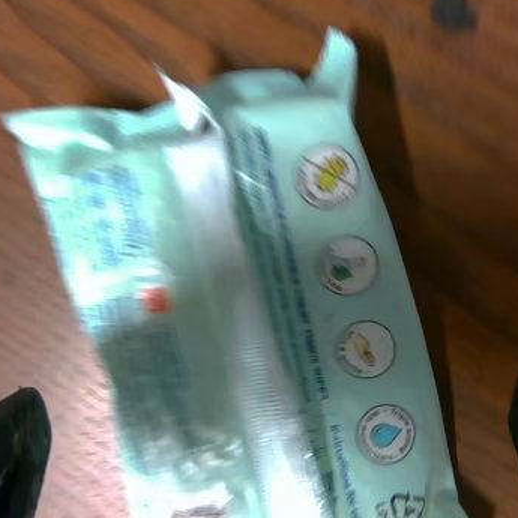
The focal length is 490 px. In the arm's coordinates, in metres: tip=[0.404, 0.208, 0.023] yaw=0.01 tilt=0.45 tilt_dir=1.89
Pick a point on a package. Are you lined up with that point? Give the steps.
Package: at (222, 237)
Spot straight below the gripper: (270, 414)
Offset right in the picture: about -0.010 m
Offset up in the picture: about 0.036 m
Picture right, in the arm's axes = (cos(yaw), sin(yaw)) = (cos(0.01), sin(0.01)) = (1.000, 0.010)
Picture up, in the arm's axes = (-sin(yaw), cos(yaw)) = (-0.010, 1.000)
Move = offset right * picture right + offset up * picture up = -0.010 * (1.000, 0.010) + 0.036 * (-0.010, 1.000) = (-0.010, 0.036) m
Target = tip + move = (0.404, 0.208) + (-0.010, 0.036) = (0.394, 0.244) m
Distance to move = sqrt((-0.010)^2 + 0.036^2) = 0.037 m
Lined up (within 0.02 m)? 0.037 >= 0.02, so no
